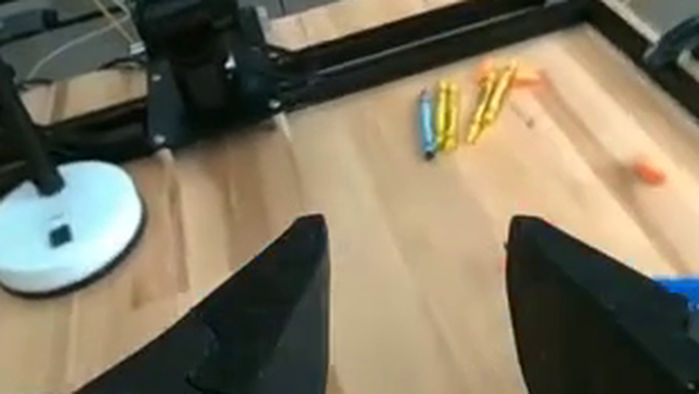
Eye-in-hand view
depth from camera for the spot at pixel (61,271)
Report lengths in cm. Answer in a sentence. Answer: The range from the camera to the spot at pixel (61,271) is 54.6 cm.
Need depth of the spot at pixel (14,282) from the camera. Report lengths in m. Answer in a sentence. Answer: Looking through the camera, the spot at pixel (14,282) is about 0.554 m away.
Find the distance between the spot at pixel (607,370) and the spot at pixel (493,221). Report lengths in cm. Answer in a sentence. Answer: The distance from the spot at pixel (607,370) to the spot at pixel (493,221) is 45.9 cm.
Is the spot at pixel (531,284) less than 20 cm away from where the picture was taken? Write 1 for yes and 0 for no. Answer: 1
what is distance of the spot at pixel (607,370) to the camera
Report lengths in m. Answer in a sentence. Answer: Seen from the camera, the spot at pixel (607,370) lies at a depth of 0.074 m.
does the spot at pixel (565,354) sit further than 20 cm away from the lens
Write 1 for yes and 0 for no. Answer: 0
